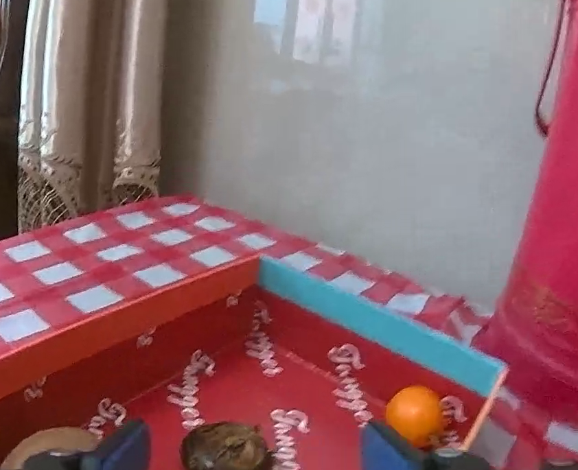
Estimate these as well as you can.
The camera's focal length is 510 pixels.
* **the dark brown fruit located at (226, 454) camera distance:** 19.8cm
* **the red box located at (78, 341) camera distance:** 21.7cm
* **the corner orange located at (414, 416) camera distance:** 24.1cm
